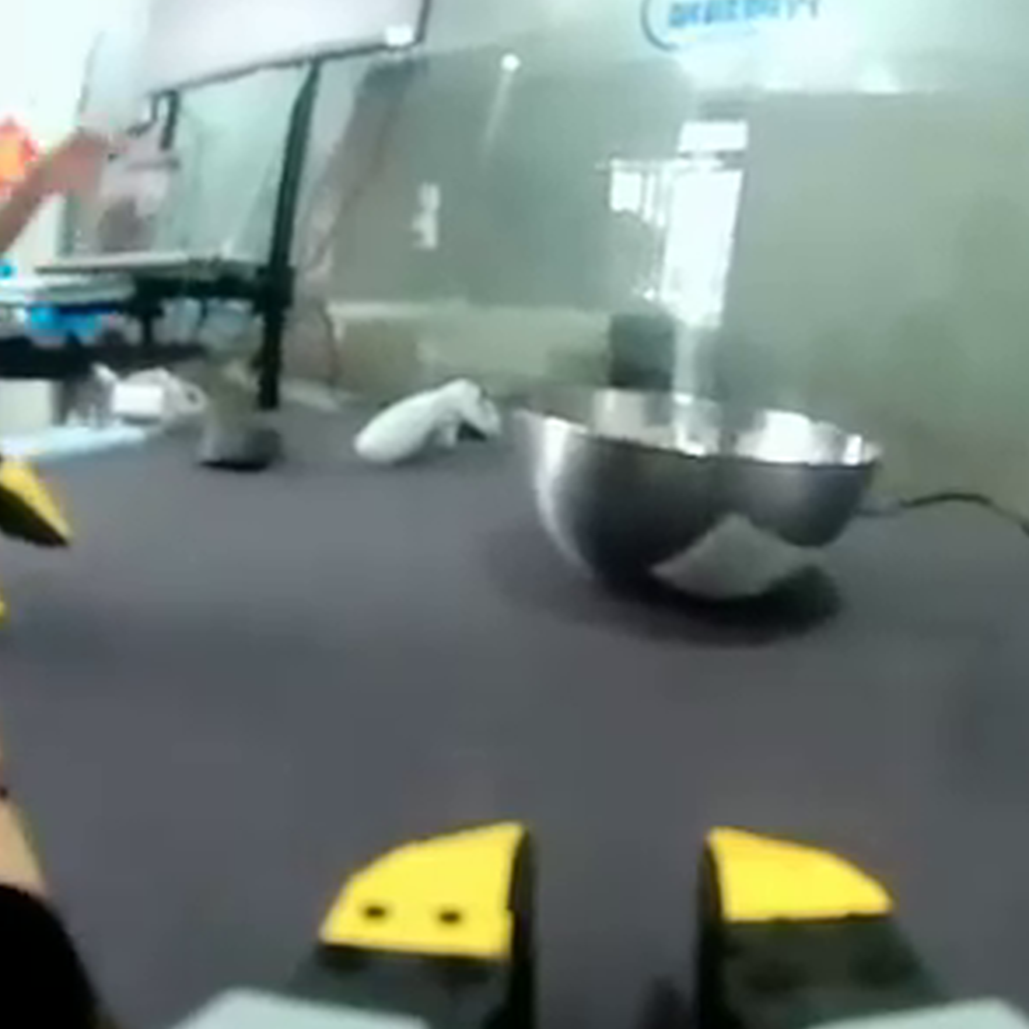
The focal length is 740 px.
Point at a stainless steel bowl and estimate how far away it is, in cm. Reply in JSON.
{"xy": [698, 498], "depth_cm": 29.6}
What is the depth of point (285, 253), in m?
0.941
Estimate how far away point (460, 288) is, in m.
1.051
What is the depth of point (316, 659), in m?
0.264
